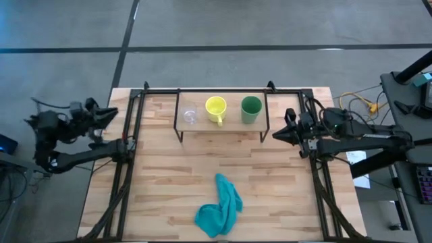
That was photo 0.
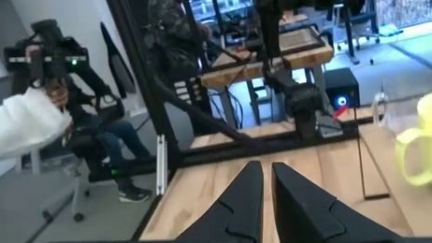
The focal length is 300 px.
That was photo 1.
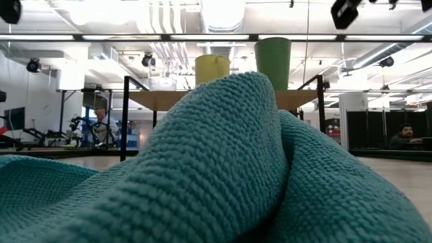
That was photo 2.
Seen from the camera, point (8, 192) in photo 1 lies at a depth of 3.19 m.
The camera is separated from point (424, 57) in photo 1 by 3.54 m.
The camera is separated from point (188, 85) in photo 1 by 2.03 m.
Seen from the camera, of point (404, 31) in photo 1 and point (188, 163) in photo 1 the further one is point (404, 31) in photo 1.
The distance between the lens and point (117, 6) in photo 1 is 0.68 m.
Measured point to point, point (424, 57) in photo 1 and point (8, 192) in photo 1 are 4.87 m apart.
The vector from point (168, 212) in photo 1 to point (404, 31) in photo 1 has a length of 4.79 m.
